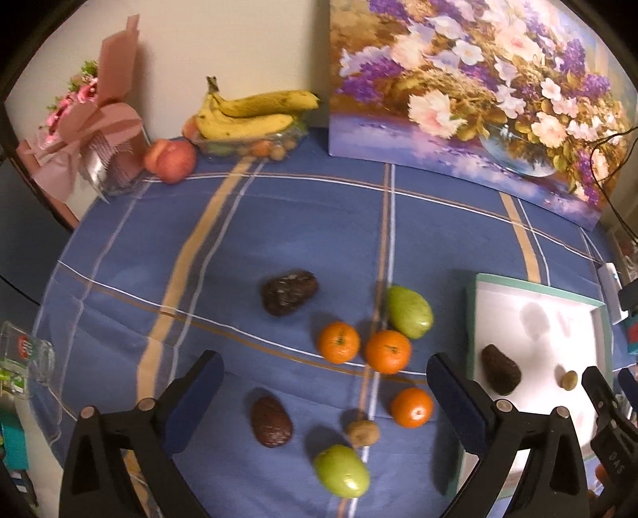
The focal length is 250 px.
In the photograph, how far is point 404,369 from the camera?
0.668 ft

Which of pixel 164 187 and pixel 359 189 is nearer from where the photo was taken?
pixel 359 189

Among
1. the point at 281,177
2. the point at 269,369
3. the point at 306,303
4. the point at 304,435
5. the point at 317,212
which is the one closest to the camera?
the point at 304,435

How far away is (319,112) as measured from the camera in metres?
0.364

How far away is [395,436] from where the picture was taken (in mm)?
176

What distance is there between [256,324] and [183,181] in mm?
296

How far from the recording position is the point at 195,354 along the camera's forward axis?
21.3 centimetres

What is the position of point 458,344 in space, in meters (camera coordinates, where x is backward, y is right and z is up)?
(-0.210, 0.135, -0.064)

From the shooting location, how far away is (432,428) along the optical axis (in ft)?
0.577

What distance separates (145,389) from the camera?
193 mm

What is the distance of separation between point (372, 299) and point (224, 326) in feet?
0.489

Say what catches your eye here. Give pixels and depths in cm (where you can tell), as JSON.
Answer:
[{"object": "green mango", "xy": [341, 470], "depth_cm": 13.9}, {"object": "dark avocado", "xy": [501, 369], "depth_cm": 17.0}, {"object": "blue worktop", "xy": [319, 239], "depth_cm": 26.8}, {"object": "white tray", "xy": [475, 319], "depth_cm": 19.3}, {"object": "small round fruit", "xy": [568, 379]}, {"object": "small kiwi", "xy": [362, 432], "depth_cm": 16.5}]

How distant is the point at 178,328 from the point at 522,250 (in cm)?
43.6

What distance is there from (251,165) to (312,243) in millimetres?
190

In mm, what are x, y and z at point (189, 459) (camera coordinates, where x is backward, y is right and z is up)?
(-163, -129, -174)

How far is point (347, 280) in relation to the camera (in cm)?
24.5

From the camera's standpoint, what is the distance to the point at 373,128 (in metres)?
0.296

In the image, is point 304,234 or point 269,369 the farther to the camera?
point 304,234
